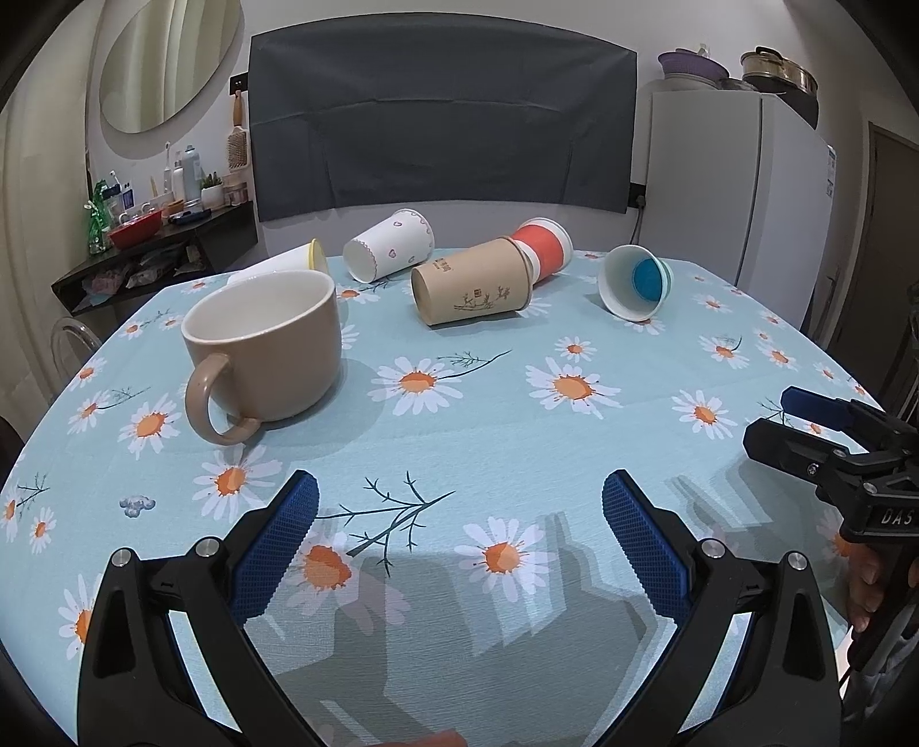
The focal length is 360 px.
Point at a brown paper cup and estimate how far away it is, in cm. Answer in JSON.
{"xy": [471, 282], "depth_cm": 27.3}
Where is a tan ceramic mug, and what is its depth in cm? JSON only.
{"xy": [269, 344], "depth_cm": 15.2}
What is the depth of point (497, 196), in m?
0.94
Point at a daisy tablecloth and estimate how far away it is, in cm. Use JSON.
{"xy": [471, 436], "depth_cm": 19.4}
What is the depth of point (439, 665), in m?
0.10
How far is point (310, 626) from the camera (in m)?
0.10
